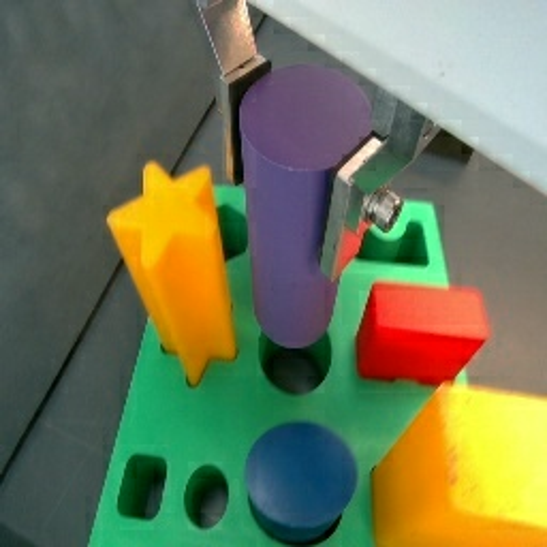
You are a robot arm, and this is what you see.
Input: Of the two, the surface at <321, 248> and the surface at <56, 381>, which is closest to the camera?
Output: The surface at <321, 248>
Input: the surface at <129, 86> further than 63 cm from cam
Output: No
Input: Which one is closer up, the surface at <56, 139> or the surface at <353, 204>?
Output: The surface at <353, 204>
Input: Estimate depth: the surface at <426, 417>. Use cm.
Output: 12.9 cm
Input: Tell me the distance from the viewpoint to the surface at <244, 63>. Use cm.
Output: 14.0 cm
Input: How far does the surface at <353, 204> sit from the surface at <56, 139>? Use cm.
Output: 30.7 cm
